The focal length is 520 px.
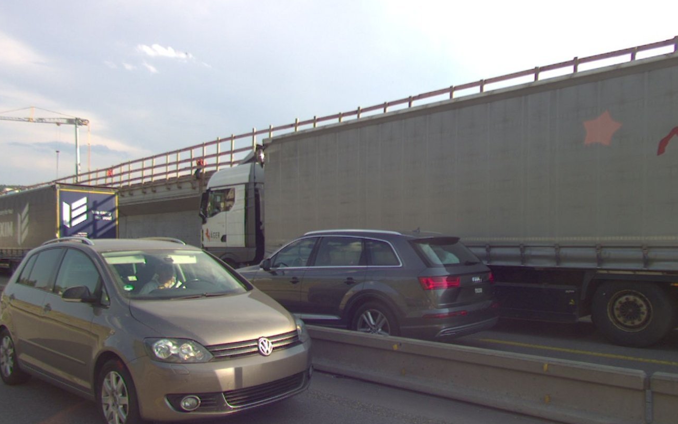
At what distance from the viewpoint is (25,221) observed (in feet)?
78.8

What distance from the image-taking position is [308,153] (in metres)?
11.7

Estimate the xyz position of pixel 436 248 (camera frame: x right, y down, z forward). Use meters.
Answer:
(1.20, 0.43, 6.33)

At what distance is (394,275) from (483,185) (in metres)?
3.17

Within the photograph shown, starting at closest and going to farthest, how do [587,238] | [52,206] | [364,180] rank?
[587,238]
[364,180]
[52,206]

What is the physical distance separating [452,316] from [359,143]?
5.44 meters

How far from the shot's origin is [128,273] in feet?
22.0

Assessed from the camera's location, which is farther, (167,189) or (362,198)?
(167,189)

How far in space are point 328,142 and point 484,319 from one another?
6187mm

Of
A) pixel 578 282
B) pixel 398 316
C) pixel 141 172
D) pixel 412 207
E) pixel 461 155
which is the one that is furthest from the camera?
pixel 141 172

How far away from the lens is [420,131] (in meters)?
9.78

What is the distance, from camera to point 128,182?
1229 inches

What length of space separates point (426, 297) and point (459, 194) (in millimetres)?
3437

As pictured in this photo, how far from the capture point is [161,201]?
94.7 ft

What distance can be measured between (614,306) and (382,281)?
457 centimetres

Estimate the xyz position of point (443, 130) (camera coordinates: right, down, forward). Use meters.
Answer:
(1.88, -1.40, 9.41)

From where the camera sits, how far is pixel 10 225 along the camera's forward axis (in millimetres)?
25308

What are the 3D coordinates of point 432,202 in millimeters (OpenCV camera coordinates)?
(1704, -175, 9475)

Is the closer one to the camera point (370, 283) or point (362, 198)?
point (370, 283)

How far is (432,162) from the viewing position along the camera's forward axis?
9529 mm

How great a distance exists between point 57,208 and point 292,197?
550 inches

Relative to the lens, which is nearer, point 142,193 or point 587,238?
point 587,238

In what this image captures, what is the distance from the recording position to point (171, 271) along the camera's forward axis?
617 cm
